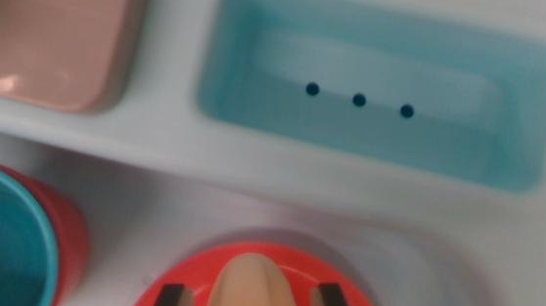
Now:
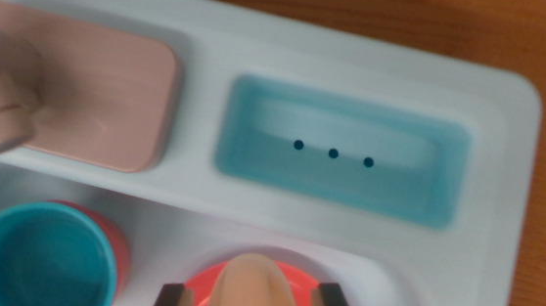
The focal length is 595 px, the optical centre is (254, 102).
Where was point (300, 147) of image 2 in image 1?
[315, 92]
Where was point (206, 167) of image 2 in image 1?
[184, 108]
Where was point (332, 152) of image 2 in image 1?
[357, 98]
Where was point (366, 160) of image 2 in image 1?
[404, 109]
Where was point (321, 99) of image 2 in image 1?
[345, 19]
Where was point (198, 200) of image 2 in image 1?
[174, 155]
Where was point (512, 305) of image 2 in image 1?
out of view
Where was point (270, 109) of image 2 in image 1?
[275, 42]
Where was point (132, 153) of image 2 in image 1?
[75, 84]
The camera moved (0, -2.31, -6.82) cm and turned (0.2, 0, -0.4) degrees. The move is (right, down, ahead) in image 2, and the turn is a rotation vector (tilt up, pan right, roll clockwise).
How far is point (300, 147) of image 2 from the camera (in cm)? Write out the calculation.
Same point in image 1: (315, 92)
Lens distortion: small
Corrected for the turn = (315, 92) rotated by (-0.2, 0, 0.4) degrees = (315, 95)
Disparity in y = 95 - 147 = -52 px
Pixels from centre = 95 - 102 = -7 px
Depth = (focal length · move down - pixels from centre · move ahead) / disparity = (595 · (-2.31) - (-7) · (-6.82)) / (-52) = (-1374.45 - 47.74) / (-52) = -1422.19 / (-52) = 27.3 cm
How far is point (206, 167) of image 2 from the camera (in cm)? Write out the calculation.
Same point in image 1: (184, 108)
Lens distortion: small
Corrected for the turn = (184, 108) rotated by (-0.2, 0, 0.4) degrees = (184, 110)
Disparity in y = 110 - 167 = -57 px
Pixels from centre = 110 - 102 = 8 px
Depth = (focal length · move down - pixels from centre · move ahead) / disparity = (595 · (-2.31) - 8 · (-6.82)) / (-57) = (-1374.45 - (-54.56)) / (-57) = -1319.89 / (-57) = 23.2 cm
